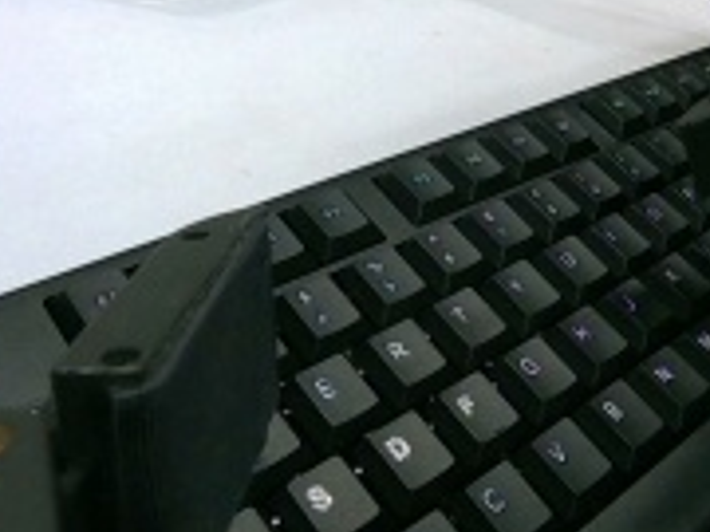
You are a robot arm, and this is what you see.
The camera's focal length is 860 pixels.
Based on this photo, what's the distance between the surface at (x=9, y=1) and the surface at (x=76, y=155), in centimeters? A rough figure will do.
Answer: 8 cm
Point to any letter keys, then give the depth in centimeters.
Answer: (x=475, y=313), 20 cm
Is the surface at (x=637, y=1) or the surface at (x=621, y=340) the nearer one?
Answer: The surface at (x=621, y=340)
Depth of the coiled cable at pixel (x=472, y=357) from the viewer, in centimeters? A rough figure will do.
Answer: I can't see the coiled cable here.
